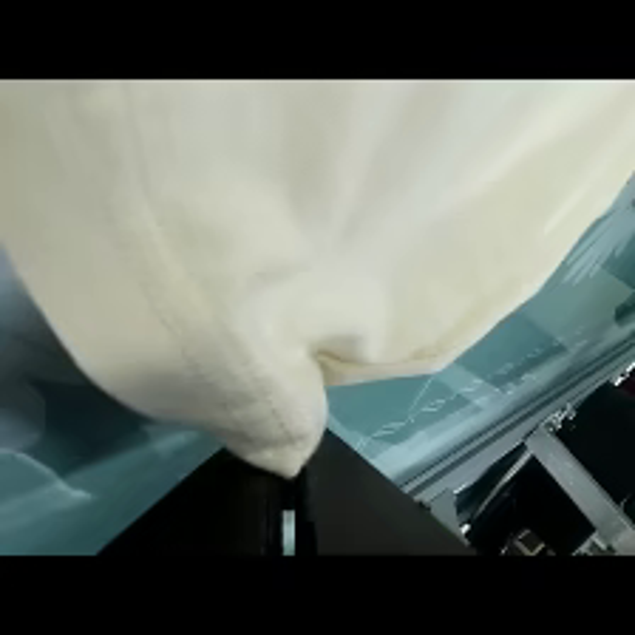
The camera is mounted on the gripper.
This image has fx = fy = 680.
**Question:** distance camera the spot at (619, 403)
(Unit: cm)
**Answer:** It's 51.3 centimeters away.

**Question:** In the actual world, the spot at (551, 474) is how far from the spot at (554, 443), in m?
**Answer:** The distance is about 0.022 meters.

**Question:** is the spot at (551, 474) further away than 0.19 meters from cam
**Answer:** Yep.

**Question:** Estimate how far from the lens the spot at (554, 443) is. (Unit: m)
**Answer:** Close to 0.483 meters.

